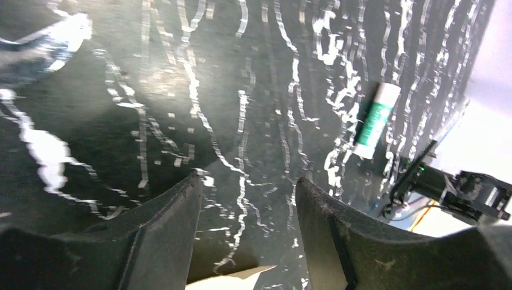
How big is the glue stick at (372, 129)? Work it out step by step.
Physical span ≈ 8.3 cm
Edge pixels: (361, 157), (391, 83)
Apparent span = sqrt((391 - 361)^2 + (157 - 83)^2) = 80 px
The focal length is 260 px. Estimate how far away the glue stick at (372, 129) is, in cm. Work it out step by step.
Depth = focal length * physical span / apparent span = 260 * 8.3 / 80 = 27.0 cm
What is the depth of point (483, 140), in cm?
67.4
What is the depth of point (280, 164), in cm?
21.2
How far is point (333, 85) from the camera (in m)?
0.223
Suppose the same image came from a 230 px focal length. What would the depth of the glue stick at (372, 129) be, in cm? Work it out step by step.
Depth = focal length * physical span / apparent span = 230 * 8.3 / 80 = 23.9 cm
